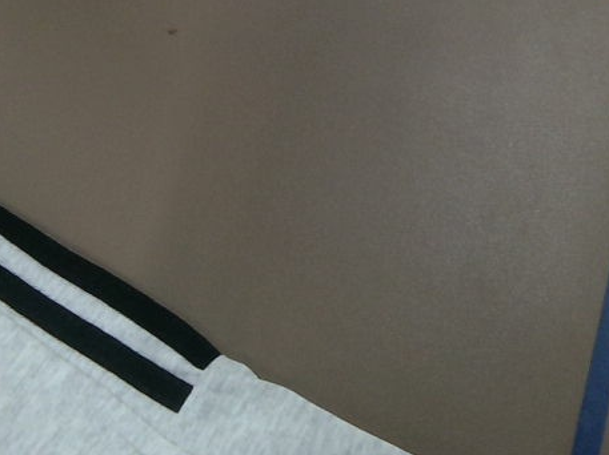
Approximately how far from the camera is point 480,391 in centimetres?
23.2

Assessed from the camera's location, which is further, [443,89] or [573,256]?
[443,89]

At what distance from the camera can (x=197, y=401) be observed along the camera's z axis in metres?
0.23

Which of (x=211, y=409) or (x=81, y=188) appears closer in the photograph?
(x=211, y=409)

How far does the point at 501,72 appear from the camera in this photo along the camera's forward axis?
10.82 inches

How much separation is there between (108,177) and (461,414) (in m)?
0.17

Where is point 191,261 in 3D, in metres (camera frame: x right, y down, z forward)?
(-0.046, 0.014, 0.252)

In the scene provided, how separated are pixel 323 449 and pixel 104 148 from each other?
0.15 meters

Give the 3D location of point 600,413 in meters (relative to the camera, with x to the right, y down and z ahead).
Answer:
(0.112, 0.070, 0.228)

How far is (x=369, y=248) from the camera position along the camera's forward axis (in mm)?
251

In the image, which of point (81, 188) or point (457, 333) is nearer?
point (457, 333)

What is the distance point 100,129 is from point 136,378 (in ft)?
0.36

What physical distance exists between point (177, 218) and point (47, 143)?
0.226ft

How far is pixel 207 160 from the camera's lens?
10.47 inches

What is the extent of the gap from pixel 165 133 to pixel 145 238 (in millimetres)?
48

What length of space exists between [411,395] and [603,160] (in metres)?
0.13

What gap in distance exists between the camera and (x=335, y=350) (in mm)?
239

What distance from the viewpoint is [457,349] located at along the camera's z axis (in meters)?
0.24

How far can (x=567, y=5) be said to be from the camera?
0.28 m

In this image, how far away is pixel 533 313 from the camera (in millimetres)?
241

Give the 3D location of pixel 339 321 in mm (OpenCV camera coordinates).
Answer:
(14, 37, 242)
